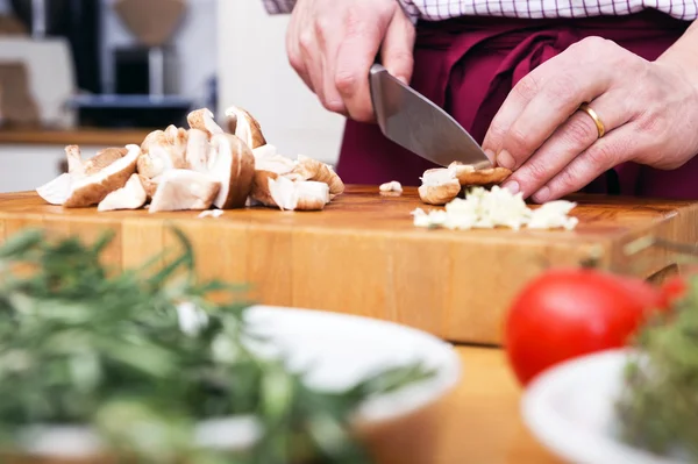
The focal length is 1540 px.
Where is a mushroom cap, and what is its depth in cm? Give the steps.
Location: (232, 170)
Endpoints: (228, 134), (235, 207)
Size in pixels = √((235 - 228)² + (207 - 134)²) = 73 px
Physical size ≈ 4.4 cm
Depth = focal length × physical size / size in pixels = 1540 × 4.4 / 73 = 92.8 cm
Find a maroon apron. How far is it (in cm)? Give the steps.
Location: (488, 80)
Endpoints: (348, 122), (683, 31)
Size in pixels = √((683 - 348)² + (122 - 31)²) = 347 px
Physical size ≈ 25.2 cm
Depth = focal length × physical size / size in pixels = 1540 × 25.2 / 347 = 111.8 cm
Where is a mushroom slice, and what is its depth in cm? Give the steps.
Location: (102, 180)
Endpoints: (65, 206), (140, 154)
Size in pixels = √((140 - 65)² + (206 - 154)²) = 91 px
Physical size ≈ 5.6 cm
Depth = focal length × physical size / size in pixels = 1540 × 5.6 / 91 = 94.8 cm
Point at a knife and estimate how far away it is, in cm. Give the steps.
Location: (421, 123)
Endpoints: (369, 81), (486, 168)
Size in pixels = √((486 - 369)² + (168 - 81)²) = 146 px
Physical size ≈ 9.8 cm
Depth = focal length × physical size / size in pixels = 1540 × 9.8 / 146 = 103.4 cm
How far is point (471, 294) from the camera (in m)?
0.811
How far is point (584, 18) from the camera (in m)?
1.084
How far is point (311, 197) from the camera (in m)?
0.932
